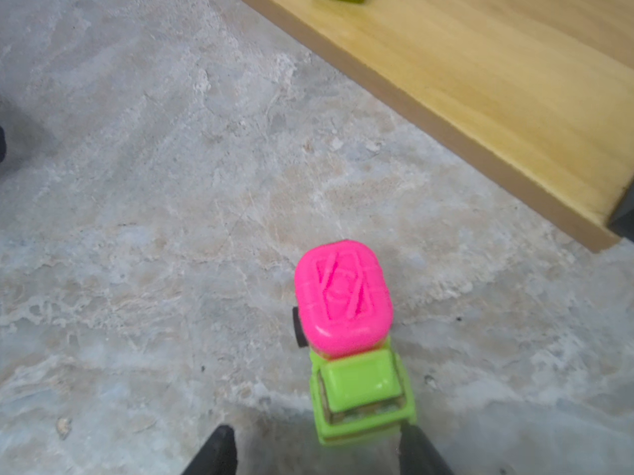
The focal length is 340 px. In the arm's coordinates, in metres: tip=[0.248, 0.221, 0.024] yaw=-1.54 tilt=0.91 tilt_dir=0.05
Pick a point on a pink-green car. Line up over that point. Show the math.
Pink-green car: at (350, 347)
Where the gripper would land: (313, 441)
Error right in the image ≈ 0.010 m
Error up in the image ≈ 0.021 m
Image right, in the arm's axes = (cos(yaw), sin(yaw)) = (cos(-1.54), sin(-1.54)) = (0.031, -1.000)
Image up, in the arm's axes = (-sin(yaw), cos(yaw)) = (1.000, 0.031)
Move = error right × image right + error up × image up = 0.010 × (0.031, -1.000) + 0.021 × (1.000, 0.031) = (0.021, -0.009) m
Target = tip + move = (0.248, 0.221) + (0.021, -0.009) = (0.269, 0.212) m
Length of the move = √(0.021² + (-0.009)²) = 0.023 m
Lined up before moving (within 0.02 m)? 0.023 ≥ 0.02, so no
